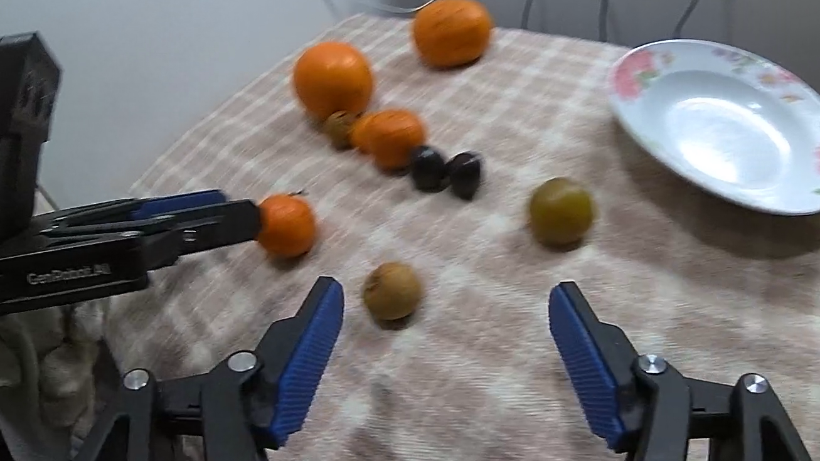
(1) Of the two ends of the x-interval covering the yellow-green fruit at (x=560, y=209) and the small brownish fruit at (x=392, y=293), which, right or left, is set by the yellow-green fruit at (x=560, y=209)?
(A) left
(B) right
Solution: (B) right
(2) In the camera's view, which way would the yellow-green fruit at (x=560, y=209) need to slide to line up with the small brownish fruit at (x=392, y=293): right or left?
(A) right
(B) left
Solution: (B) left
(3) If you read the image row by row starting at the bottom edge, which of the small brownish fruit at (x=392, y=293) or the yellow-green fruit at (x=560, y=209) comes up first?
(A) the yellow-green fruit
(B) the small brownish fruit
Solution: (B) the small brownish fruit
